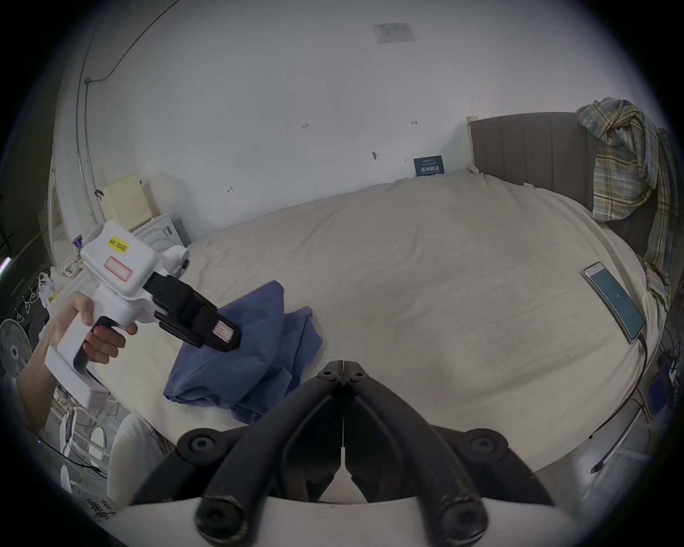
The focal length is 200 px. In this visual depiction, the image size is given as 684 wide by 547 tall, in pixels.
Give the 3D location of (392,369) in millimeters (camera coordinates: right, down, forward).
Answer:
(54, 103, 200)

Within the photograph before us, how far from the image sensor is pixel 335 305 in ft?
1.031

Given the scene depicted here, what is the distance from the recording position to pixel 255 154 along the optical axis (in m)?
1.054

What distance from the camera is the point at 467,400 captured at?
143 millimetres

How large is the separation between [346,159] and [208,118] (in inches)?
40.17

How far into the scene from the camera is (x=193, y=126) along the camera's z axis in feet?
3.007

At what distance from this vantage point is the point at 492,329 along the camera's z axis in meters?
0.192

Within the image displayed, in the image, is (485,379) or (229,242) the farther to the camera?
(229,242)

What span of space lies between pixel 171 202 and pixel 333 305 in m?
1.843

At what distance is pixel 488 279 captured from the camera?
25.5 cm

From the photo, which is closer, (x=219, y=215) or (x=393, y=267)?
(x=393, y=267)

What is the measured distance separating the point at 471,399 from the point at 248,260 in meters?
0.603

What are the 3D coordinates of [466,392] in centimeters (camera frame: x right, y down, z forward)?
(12.0, 11.5, 15.0)

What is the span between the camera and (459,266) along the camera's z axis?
0.982 feet

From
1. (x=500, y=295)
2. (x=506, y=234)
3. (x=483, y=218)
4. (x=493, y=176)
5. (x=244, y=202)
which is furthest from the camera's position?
(x=244, y=202)

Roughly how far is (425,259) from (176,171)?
182.0cm

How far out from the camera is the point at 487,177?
2.236 ft

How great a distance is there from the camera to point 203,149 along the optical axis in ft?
3.366

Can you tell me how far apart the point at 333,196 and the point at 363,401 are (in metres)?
1.072

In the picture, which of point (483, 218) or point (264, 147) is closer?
point (483, 218)

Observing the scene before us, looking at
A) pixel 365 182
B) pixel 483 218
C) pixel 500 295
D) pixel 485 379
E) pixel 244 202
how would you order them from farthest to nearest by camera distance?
pixel 244 202 → pixel 365 182 → pixel 483 218 → pixel 500 295 → pixel 485 379

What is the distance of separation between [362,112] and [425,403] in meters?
1.250

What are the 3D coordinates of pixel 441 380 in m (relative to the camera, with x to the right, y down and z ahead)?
(0.100, 0.108, 0.171)
